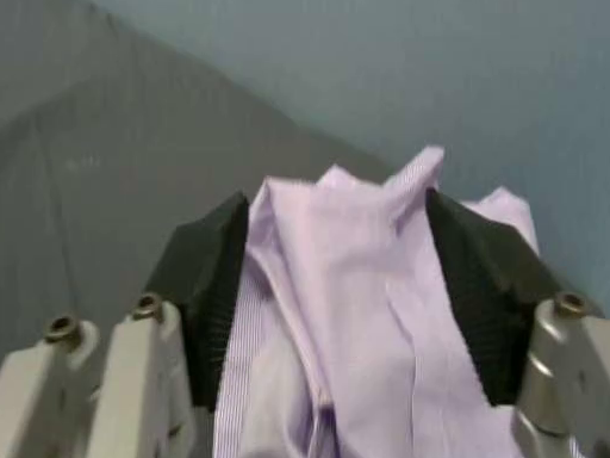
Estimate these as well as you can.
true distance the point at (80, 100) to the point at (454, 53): 46.3 cm
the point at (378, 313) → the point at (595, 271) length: 41.0 cm
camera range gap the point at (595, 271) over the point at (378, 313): 24.5 cm
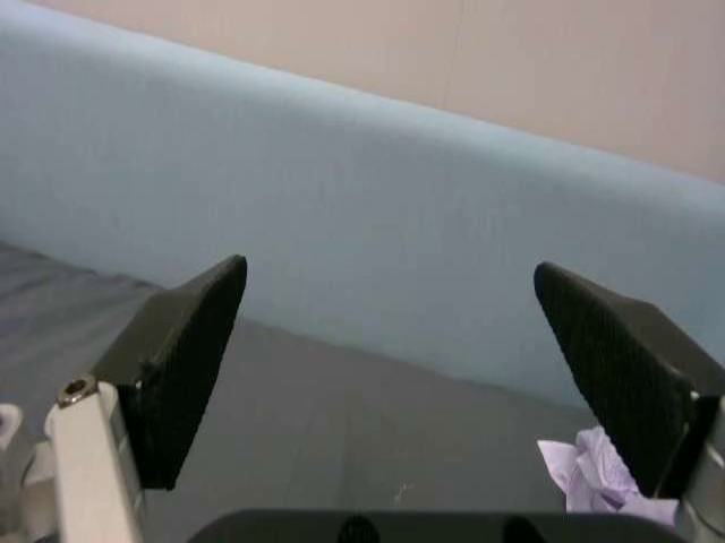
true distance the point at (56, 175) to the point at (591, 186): 102.9 cm
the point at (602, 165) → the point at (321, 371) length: 58.5 cm
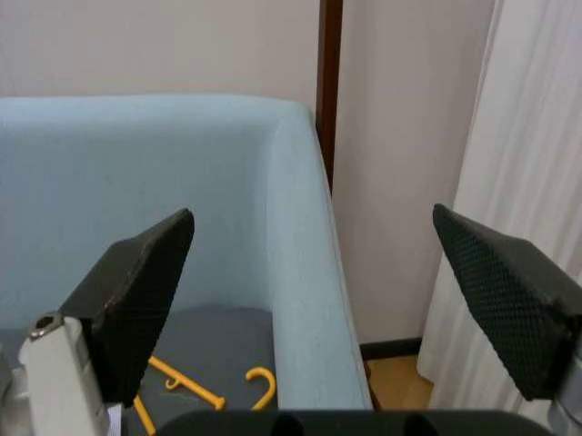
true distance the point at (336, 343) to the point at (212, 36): 58.7 cm
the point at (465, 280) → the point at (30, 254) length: 81.8 cm
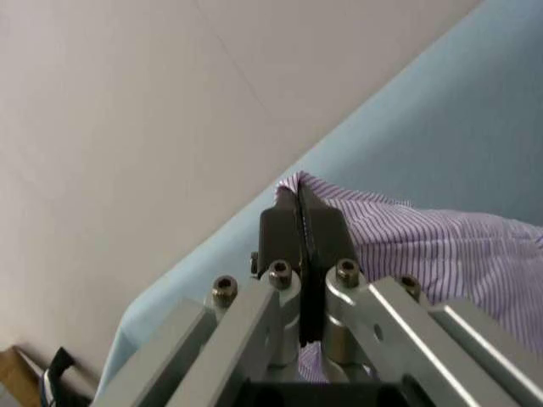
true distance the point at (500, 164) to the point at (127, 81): 86.9 cm
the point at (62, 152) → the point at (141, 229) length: 36.9 cm
